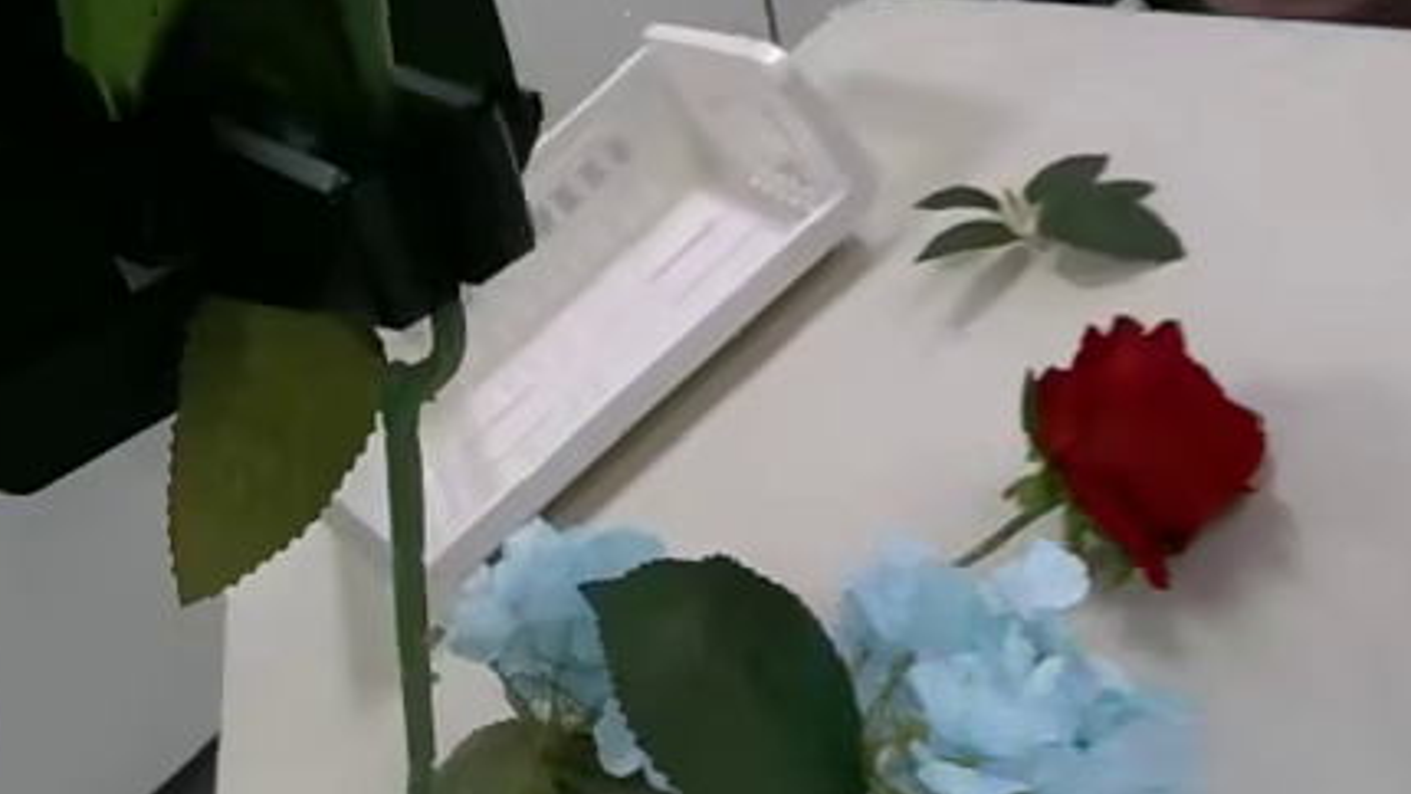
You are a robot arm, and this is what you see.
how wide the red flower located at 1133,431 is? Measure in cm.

6.0 centimetres

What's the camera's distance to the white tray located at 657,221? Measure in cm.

95.9 centimetres

